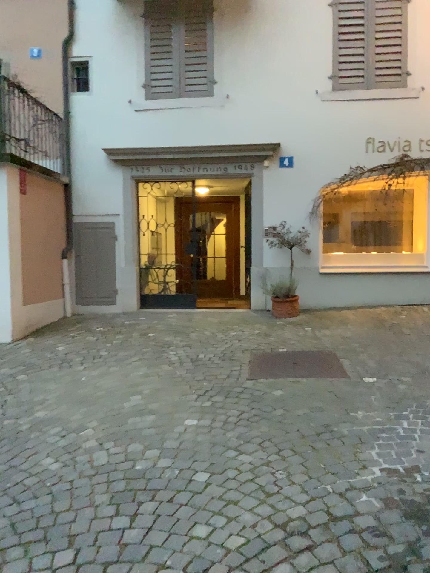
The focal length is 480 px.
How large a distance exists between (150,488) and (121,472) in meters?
0.26

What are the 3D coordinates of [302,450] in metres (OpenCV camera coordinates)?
(0.50, 0.96, 2.70)

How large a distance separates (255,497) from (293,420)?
905 millimetres

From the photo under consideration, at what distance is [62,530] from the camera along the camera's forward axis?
219 cm

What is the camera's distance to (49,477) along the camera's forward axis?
2.67 meters

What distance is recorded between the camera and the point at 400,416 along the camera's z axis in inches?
119

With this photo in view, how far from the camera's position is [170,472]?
259 cm

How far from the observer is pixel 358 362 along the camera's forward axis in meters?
4.18

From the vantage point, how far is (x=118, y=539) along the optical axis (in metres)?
2.08

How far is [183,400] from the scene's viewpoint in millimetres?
3625

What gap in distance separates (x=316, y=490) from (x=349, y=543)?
0.40 meters

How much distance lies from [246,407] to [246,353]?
1.32 m

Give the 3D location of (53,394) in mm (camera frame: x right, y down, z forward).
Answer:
(-1314, 932, 3904)

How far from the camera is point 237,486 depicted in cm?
239

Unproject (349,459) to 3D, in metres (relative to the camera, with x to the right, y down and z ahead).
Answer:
(0.72, 0.95, 2.54)

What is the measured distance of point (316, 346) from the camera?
4758 millimetres
